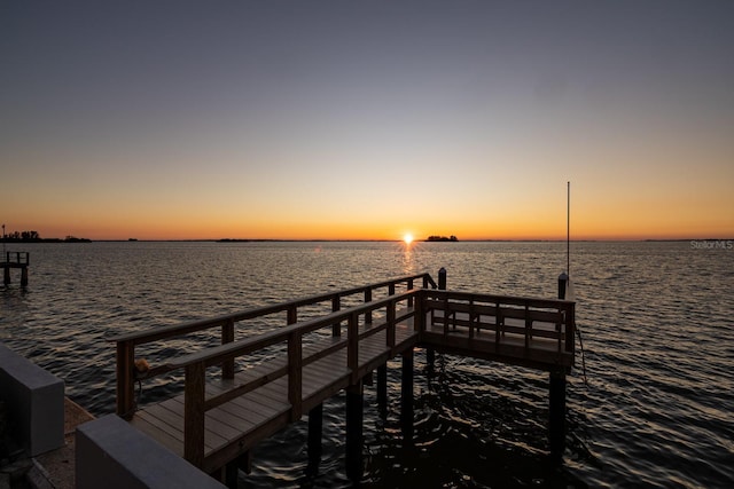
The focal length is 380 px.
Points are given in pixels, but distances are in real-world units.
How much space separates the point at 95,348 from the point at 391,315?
14.5 metres

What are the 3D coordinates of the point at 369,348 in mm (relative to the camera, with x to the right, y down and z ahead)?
(70, 2540, 9203)

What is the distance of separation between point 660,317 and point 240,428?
27091 millimetres

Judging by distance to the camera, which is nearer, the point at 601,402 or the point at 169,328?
the point at 169,328

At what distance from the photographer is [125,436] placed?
3414mm

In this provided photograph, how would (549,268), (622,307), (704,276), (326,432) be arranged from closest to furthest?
(326,432), (622,307), (704,276), (549,268)

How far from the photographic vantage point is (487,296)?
9.98m

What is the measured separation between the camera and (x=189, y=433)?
4.52 metres

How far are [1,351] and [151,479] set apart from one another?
17.7 feet

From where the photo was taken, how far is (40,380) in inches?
201

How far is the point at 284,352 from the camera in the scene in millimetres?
15320

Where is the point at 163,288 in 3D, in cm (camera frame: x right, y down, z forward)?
(-1945, 416, 3612)

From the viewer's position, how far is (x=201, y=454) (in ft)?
15.0

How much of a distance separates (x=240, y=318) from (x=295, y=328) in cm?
152

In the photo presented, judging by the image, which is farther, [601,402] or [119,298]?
[119,298]

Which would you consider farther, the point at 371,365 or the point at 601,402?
the point at 601,402

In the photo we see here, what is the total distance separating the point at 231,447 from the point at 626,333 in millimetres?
21419

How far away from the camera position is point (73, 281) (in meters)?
40.9

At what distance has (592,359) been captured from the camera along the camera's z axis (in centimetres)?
1568

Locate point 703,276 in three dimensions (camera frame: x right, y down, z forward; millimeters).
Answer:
(42895, 4092, 48188)

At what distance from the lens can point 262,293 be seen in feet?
110

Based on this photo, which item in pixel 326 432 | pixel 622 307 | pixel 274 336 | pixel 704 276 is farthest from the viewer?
pixel 704 276

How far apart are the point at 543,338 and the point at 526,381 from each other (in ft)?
13.4
